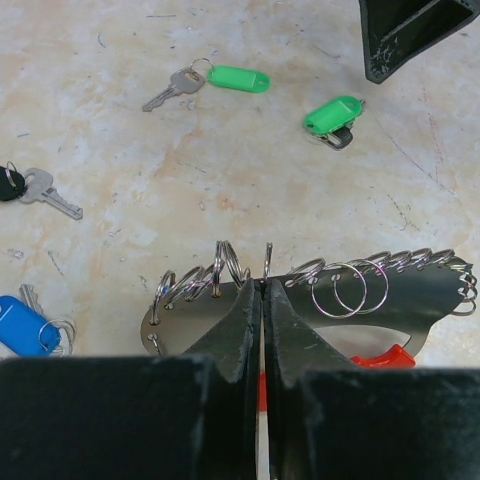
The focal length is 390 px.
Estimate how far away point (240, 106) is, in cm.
29.2
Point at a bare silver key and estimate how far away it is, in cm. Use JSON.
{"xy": [187, 80], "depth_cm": 30.0}
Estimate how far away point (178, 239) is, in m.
0.24
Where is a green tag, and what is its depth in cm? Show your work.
Position in the image: (229, 77)
Endpoints: (208, 73), (269, 84)
Apparent span = √((269 − 208)² + (84 − 73)²) = 62 px
Real span ≈ 4.7 cm
Distance from the camera = focal length × real span ÷ apparent span = 390 × 4.7 ÷ 62 = 29.6 cm
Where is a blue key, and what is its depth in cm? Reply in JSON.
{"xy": [9, 320], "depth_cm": 21.6}
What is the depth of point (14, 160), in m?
0.26
